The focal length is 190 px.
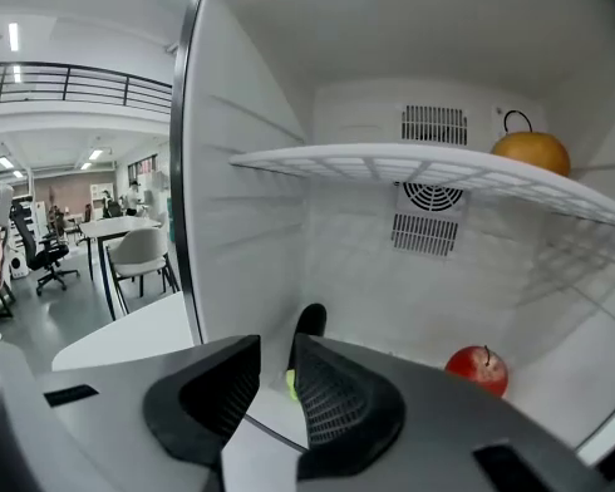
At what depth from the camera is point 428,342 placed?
27.0 centimetres

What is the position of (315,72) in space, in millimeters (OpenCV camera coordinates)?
(20, -238, 207)

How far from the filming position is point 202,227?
5.18 inches

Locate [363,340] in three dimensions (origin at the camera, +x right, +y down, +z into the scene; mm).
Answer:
(102, 166, 316)

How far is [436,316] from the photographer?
10.24 inches

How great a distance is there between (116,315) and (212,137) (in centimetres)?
187.5

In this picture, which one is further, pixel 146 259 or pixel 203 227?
pixel 146 259

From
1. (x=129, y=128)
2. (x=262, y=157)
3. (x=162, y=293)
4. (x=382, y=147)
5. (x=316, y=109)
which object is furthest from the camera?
(x=129, y=128)

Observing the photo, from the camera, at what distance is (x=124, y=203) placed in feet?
10.60

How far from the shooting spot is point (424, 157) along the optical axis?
90mm

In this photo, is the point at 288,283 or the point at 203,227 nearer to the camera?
the point at 203,227

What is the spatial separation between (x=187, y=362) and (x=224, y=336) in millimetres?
130

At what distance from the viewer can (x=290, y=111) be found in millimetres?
203

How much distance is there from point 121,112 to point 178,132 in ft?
15.20

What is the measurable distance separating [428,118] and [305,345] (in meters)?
0.29

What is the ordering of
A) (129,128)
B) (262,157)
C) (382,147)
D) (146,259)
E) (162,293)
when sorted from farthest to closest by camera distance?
(129,128) → (162,293) → (146,259) → (262,157) → (382,147)

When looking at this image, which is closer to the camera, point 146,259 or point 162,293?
point 146,259

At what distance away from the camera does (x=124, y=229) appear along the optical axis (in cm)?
116.5

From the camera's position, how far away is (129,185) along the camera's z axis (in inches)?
141.46

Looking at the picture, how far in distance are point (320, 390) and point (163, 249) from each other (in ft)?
5.20

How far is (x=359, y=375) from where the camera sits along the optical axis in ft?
0.22

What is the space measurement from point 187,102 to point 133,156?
242.45 inches

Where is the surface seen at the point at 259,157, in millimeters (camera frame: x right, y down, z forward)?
(-35, -67, 130)
